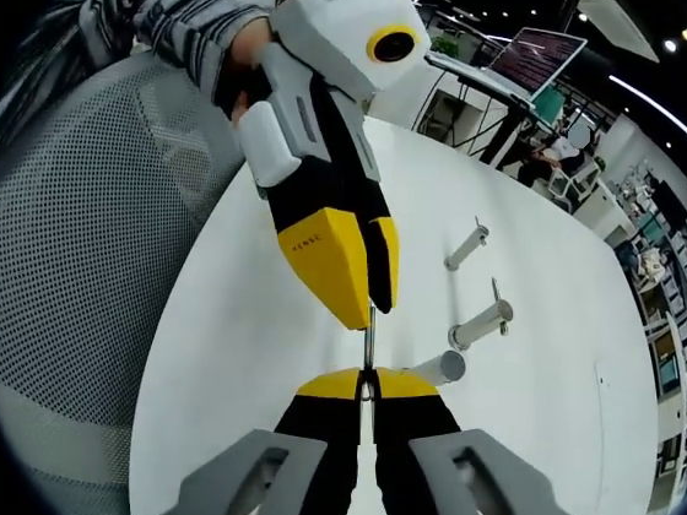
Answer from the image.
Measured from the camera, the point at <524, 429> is 17.3 cm away.
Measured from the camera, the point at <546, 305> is 28.5 cm away.
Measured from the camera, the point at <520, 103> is 36.5 cm away.
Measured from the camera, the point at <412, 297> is 23.7 cm away.
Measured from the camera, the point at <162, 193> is 19.4 cm away.
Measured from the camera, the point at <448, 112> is 209.1 cm away.
